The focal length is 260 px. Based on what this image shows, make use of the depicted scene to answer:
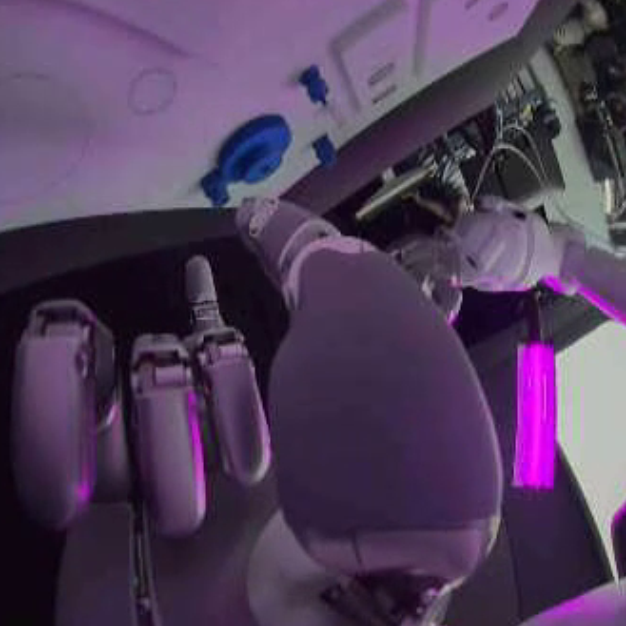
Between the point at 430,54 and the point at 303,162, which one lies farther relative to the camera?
the point at 303,162

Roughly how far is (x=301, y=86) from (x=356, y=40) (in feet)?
0.15

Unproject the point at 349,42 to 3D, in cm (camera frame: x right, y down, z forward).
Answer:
(2.7, -12.9, 12.3)

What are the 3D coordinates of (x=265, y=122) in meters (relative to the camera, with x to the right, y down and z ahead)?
(-0.030, -0.105, 0.156)

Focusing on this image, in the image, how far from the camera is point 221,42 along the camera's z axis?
0.268 feet

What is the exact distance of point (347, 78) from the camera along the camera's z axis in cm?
16.1

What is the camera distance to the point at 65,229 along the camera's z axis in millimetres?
124

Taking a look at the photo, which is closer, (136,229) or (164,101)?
(164,101)

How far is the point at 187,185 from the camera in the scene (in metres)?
0.18

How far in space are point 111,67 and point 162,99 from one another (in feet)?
0.11

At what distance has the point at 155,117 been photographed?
0.10 meters

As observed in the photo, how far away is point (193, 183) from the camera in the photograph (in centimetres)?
18.1

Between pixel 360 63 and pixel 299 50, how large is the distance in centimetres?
5.0

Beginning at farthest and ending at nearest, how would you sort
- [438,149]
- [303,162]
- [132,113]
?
[438,149] > [303,162] > [132,113]

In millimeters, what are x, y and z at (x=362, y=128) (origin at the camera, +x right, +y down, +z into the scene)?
(63, -174, 275)

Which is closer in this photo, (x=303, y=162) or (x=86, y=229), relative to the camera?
(x=86, y=229)

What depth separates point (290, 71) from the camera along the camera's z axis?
130 millimetres

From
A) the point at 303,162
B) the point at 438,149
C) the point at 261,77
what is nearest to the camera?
the point at 261,77

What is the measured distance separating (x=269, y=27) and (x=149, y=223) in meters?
0.18

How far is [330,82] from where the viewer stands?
6.35 inches

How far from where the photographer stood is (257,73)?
11.7cm

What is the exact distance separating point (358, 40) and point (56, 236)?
23.0cm
